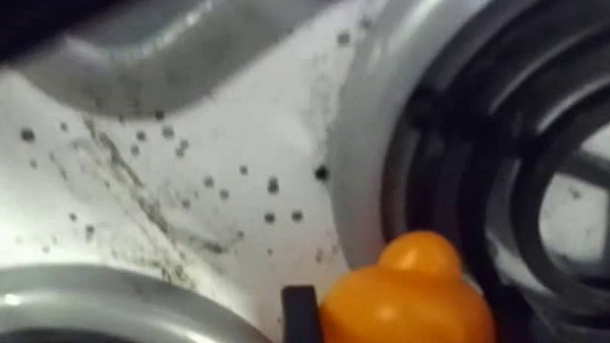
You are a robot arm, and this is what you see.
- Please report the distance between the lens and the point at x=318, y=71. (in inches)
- 6.5in
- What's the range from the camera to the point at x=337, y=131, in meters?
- 0.168m
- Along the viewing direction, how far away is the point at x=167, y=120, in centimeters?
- 17.2cm
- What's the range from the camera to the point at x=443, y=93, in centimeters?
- 15.6cm
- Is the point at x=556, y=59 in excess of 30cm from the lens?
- no
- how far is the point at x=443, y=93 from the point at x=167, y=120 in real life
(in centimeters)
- 6.2cm
